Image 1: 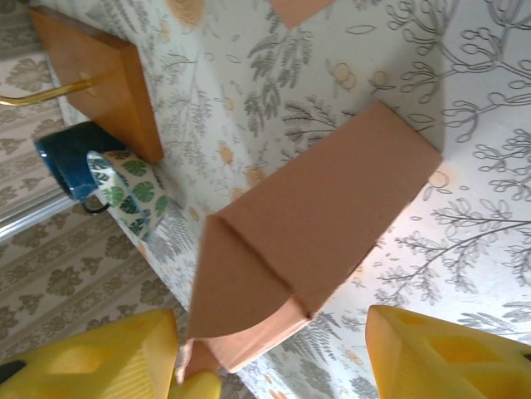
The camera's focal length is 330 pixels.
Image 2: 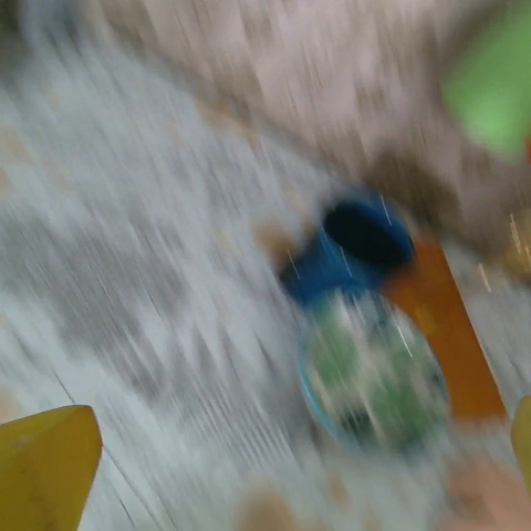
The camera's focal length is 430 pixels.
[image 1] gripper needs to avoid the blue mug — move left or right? right
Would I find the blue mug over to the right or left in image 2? right
